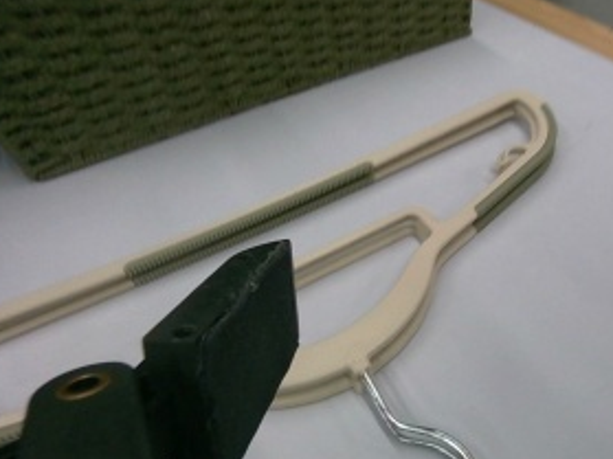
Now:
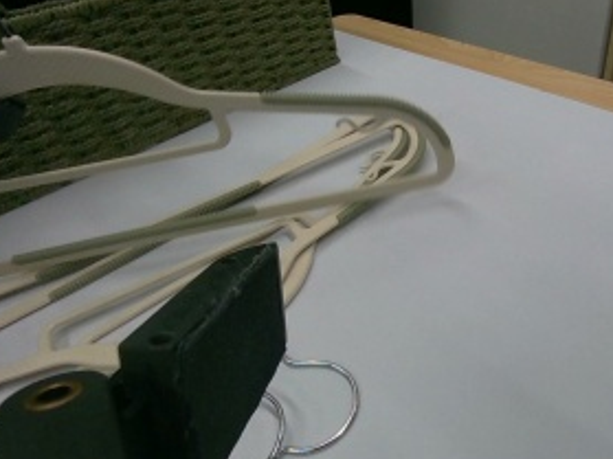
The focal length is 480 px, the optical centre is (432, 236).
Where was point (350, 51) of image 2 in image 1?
[485, 23]
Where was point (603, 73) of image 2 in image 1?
out of view
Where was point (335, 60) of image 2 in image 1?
[466, 31]
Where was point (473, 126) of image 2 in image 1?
out of view
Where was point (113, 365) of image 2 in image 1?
hidden
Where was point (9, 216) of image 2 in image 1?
[104, 166]
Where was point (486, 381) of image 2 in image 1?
out of view
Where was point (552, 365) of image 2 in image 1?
out of view
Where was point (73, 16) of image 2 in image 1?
out of view
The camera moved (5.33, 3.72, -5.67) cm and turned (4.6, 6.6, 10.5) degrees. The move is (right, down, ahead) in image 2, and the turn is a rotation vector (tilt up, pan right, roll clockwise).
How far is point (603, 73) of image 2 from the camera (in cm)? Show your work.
In image 1: out of view, so can't triangulate
Depth: about 149.5 cm
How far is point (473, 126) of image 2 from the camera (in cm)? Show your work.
In image 1: out of view, so can't triangulate
Depth: about 41.2 cm
